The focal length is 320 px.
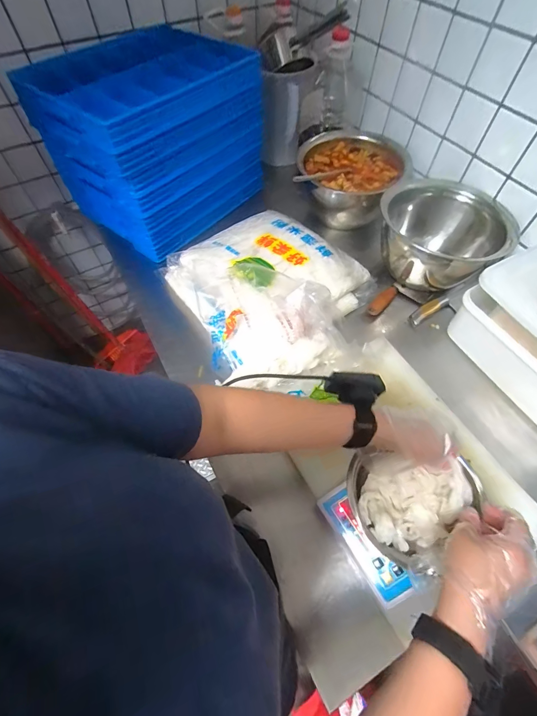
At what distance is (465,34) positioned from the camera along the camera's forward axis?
0.711 meters

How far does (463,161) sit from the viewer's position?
2.650ft

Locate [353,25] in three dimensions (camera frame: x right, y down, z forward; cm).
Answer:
(21.4, -85.0, 86.3)

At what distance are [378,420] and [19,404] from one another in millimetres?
363

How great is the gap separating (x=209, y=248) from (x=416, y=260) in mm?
476

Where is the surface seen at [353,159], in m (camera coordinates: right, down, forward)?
(0.234, -0.550, 0.931)

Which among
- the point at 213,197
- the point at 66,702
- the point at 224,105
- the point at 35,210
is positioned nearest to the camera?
the point at 66,702

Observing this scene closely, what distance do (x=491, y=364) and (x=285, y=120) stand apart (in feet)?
2.883

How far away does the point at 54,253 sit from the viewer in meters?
1.422

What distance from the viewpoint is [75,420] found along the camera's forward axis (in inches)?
8.00

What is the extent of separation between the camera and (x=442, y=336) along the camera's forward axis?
2.499 feet

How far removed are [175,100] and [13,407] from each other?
0.743 meters

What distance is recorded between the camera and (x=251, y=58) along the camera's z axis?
770 mm

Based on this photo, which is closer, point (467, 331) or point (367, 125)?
point (467, 331)

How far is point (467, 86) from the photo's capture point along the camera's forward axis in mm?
742

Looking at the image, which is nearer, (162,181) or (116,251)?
(162,181)

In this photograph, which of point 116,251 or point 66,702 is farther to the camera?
point 116,251

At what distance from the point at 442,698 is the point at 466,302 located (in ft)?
2.067

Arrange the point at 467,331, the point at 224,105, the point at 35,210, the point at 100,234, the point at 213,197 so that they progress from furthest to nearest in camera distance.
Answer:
1. the point at 100,234
2. the point at 35,210
3. the point at 213,197
4. the point at 224,105
5. the point at 467,331

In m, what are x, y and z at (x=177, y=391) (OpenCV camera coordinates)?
(-0.084, 0.031, 0.295)

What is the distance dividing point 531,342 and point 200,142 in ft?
2.802

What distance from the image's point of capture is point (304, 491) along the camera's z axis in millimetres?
803

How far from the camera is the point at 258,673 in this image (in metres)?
0.192
